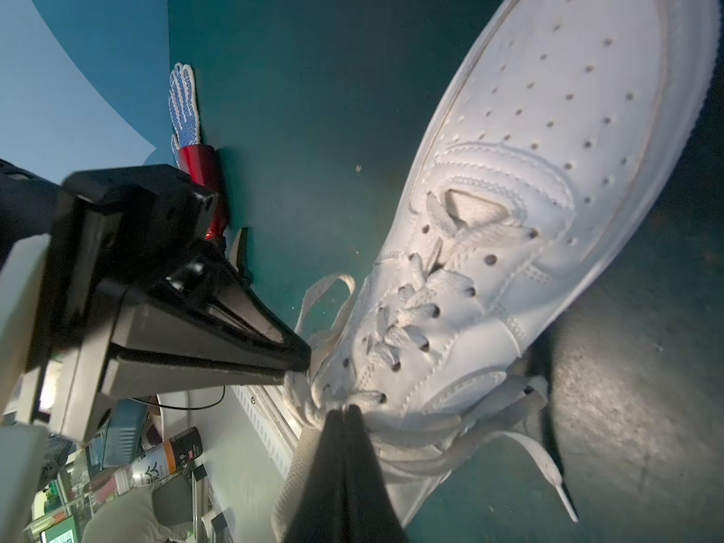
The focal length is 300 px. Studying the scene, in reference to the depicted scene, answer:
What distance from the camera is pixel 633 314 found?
14.3 cm

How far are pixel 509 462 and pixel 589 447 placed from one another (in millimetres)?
123

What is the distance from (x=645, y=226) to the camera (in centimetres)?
13.4

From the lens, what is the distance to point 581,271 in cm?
11.2

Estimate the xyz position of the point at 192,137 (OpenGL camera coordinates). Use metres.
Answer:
(-0.271, 0.200, -0.451)

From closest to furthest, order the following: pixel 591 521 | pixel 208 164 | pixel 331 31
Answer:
pixel 591 521 → pixel 331 31 → pixel 208 164

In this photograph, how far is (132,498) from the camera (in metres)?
0.067

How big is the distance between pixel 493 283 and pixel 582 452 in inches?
4.76

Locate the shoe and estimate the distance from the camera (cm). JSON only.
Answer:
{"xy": [535, 163], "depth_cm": 9.6}

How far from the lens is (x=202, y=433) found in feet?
2.361

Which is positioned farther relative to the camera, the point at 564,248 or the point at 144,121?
the point at 144,121

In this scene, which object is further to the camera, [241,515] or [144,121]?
[241,515]

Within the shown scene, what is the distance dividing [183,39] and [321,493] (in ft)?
1.949

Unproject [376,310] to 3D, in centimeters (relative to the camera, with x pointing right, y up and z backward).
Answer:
(0.5, -1.5, -13.2)

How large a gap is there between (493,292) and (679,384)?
9.6 cm

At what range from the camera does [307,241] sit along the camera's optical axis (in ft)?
0.976

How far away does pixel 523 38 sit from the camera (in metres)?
0.102

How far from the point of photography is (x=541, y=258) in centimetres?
10.3
